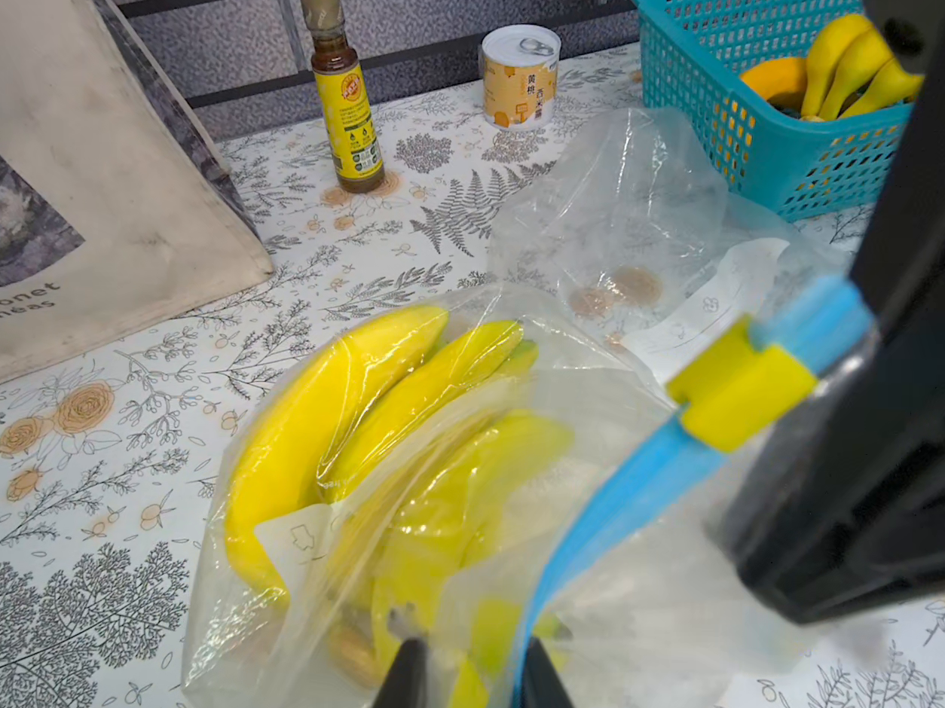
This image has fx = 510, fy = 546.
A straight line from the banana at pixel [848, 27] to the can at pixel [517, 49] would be 27 centimeters long.
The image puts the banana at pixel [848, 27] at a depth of 41 centimeters.
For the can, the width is 7 centimeters.
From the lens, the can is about 48 centimeters away.
